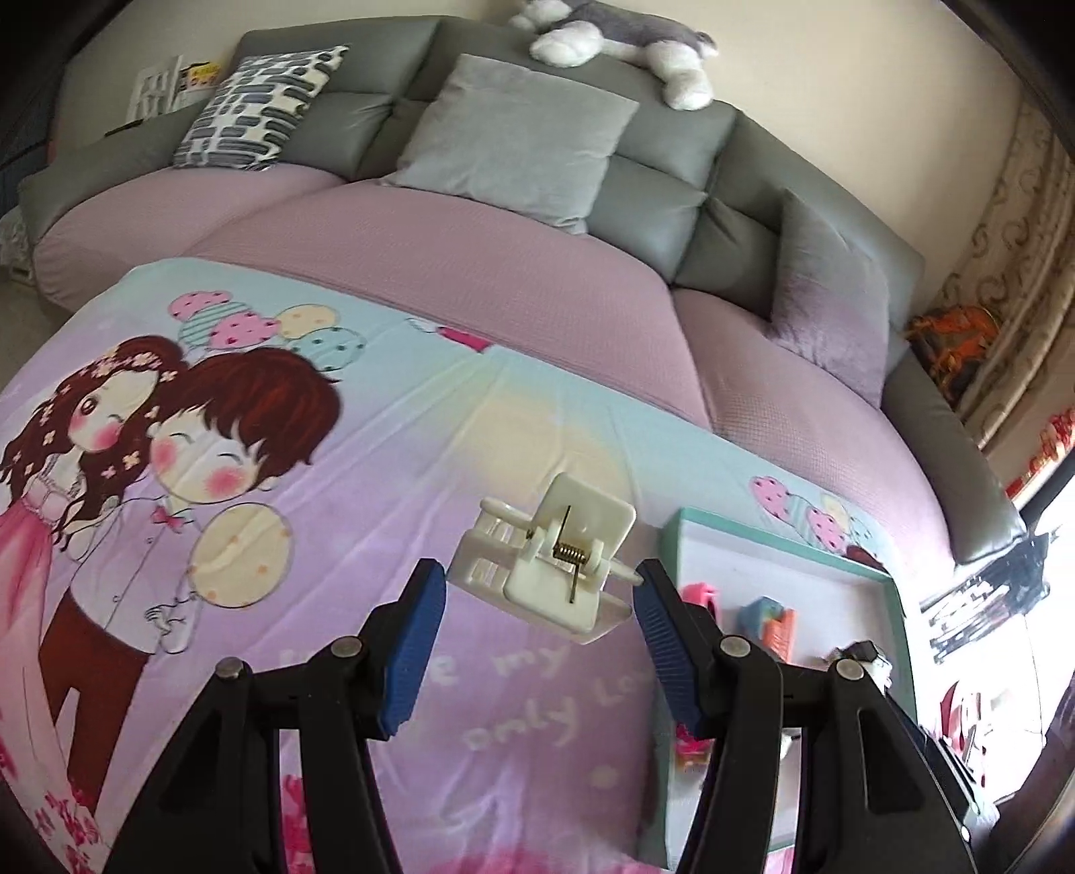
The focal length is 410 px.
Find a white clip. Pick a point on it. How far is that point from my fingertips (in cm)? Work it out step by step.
Where the fingertips would meet: at (534, 571), depth ≈ 13.1 cm
White clip: at (543, 565), depth ≈ 9.3 cm
Ahead = object depth − fingertip depth = 9.3 − 13.1 = -3.8 cm
Right of the fingertips ≈ 0.2 cm
Down from the fingertips ≈ -1.1 cm
Straight-line distance = √(ahead² + right² + down²) = √((-3.8)² + 0.2² + (-1.1)²) = 4.0 cm
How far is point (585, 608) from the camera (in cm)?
9.1
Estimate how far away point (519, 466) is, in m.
0.280
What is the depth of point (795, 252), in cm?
67.6
